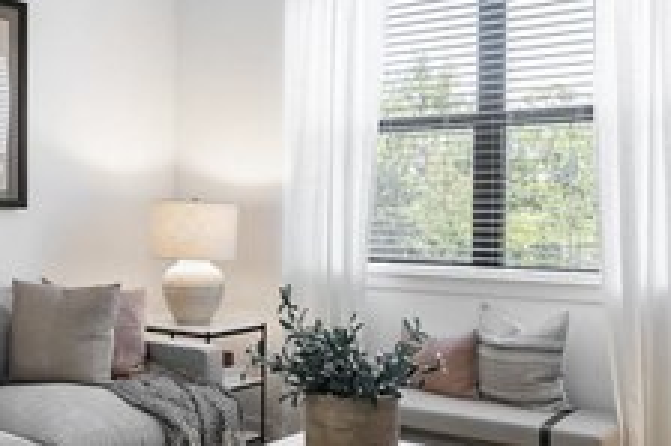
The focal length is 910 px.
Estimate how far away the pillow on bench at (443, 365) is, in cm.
374.8
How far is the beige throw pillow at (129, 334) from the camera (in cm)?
386.5
